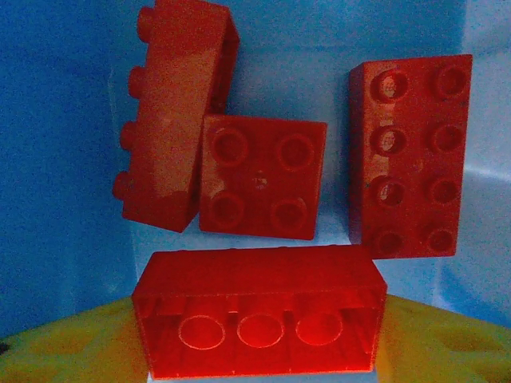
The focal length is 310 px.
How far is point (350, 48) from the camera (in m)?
0.109
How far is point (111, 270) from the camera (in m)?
0.112
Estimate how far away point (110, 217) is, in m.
0.112
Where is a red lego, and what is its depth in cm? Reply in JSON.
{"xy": [255, 311], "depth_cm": 7.9}
